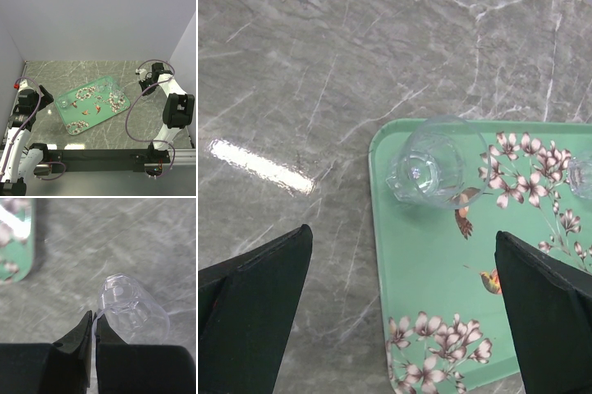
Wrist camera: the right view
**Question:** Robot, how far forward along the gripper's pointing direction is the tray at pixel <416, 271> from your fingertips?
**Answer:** Still 8.5 centimetres.

